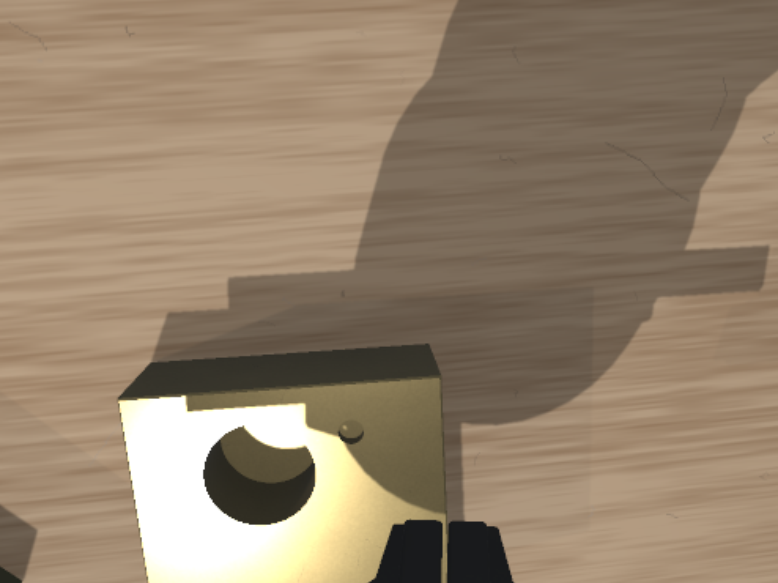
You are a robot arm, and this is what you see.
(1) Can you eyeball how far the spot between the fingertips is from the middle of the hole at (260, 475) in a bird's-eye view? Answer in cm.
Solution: About 4.2 cm
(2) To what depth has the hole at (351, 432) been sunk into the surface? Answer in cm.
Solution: About 0.4 cm
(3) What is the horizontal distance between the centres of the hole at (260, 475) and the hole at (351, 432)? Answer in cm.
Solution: About 2.5 cm
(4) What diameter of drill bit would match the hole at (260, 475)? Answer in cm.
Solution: About 2.7 cm
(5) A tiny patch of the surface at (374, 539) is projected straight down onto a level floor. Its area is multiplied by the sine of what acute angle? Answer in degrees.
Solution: About 90 deg
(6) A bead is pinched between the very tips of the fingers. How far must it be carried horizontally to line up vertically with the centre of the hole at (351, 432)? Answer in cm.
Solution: About 2.4 cm
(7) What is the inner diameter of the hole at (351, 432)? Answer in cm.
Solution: About 0.6 cm
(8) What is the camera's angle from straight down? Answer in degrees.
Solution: About 11 deg
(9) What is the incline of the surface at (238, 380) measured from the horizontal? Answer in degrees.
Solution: About 90 deg
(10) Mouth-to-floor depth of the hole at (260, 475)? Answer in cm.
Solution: About 2.4 cm
